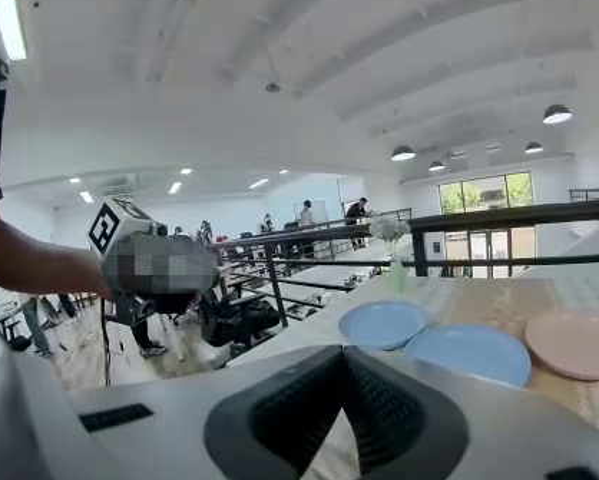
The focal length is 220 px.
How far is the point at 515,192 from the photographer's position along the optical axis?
3.671 meters

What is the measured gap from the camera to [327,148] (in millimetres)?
4608

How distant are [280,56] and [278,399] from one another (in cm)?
377.0

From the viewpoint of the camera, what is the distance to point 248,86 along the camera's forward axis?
10.548 feet

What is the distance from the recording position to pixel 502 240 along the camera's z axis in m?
3.862

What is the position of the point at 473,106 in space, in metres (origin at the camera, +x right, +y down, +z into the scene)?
(3.479, -2.858, 3.132)

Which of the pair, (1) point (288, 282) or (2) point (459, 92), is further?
(2) point (459, 92)

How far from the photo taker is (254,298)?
4.717 feet

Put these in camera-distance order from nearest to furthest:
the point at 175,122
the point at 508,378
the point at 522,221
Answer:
the point at 508,378
the point at 522,221
the point at 175,122

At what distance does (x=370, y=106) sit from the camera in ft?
12.704

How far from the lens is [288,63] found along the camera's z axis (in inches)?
110.73

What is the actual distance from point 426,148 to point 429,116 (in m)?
1.497

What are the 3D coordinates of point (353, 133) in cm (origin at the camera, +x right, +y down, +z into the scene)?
(124.9, -264.1, 489.7)

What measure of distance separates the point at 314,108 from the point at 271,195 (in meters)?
2.287

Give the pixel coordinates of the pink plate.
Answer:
[582,344]

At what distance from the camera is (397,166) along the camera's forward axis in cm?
581.5

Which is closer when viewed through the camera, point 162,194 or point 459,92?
point 459,92

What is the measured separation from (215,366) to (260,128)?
3.643 meters
